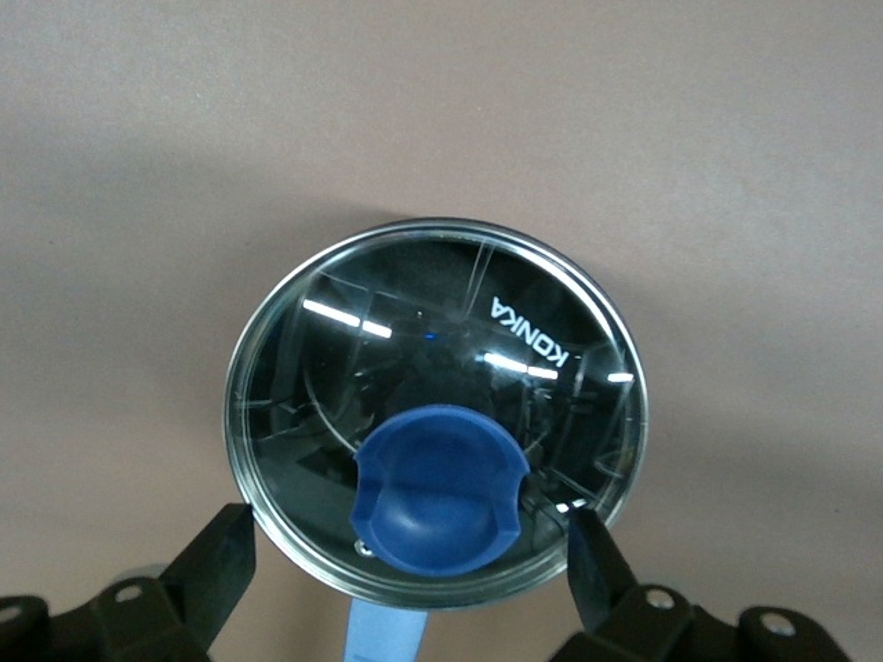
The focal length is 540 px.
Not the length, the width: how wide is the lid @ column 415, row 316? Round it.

Probably around 7 in.

